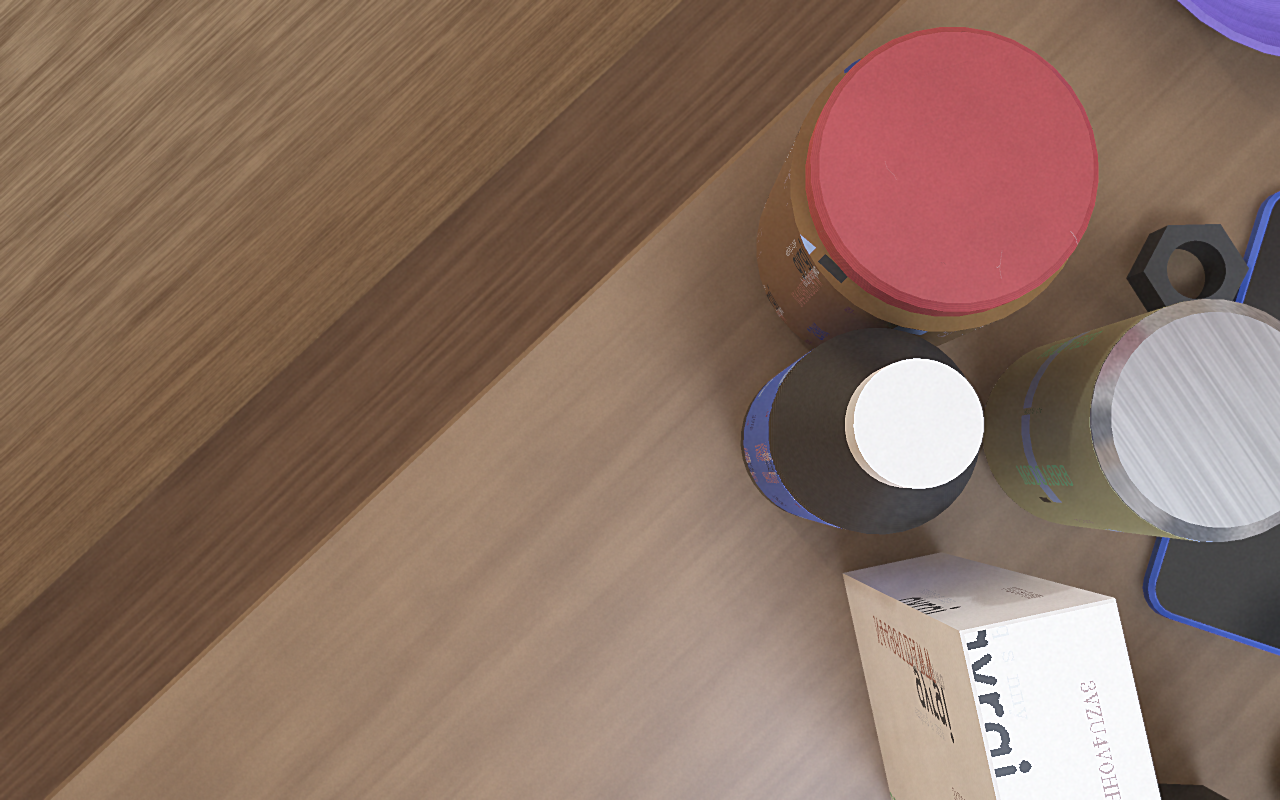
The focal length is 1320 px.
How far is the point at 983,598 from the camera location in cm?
34.0

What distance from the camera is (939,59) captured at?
1.141 feet

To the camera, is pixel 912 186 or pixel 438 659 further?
pixel 438 659

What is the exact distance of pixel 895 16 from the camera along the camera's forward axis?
0.483 meters

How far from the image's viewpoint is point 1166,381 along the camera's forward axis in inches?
13.91

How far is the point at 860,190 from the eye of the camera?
0.346 meters

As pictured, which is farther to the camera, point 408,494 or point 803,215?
point 408,494

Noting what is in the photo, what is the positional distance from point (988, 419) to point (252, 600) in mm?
1021

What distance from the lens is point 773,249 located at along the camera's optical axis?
42.2cm

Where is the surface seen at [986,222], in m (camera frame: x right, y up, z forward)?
(0.091, 0.047, 0.345)

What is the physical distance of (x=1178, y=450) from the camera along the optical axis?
35.2 cm

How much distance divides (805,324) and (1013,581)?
0.120 metres

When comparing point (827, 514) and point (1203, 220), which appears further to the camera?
point (1203, 220)

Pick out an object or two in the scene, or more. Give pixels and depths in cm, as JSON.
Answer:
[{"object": "nut", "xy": [1203, 246], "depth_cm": 46.6}, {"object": "bottle", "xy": [865, 433], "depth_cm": 30.3}]

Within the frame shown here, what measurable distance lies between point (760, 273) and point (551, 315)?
88.3 centimetres

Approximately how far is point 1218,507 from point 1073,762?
0.095 meters

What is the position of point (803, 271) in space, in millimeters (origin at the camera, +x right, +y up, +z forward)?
(48, 38, 386)

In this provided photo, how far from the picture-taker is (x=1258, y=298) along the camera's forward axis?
0.469 metres
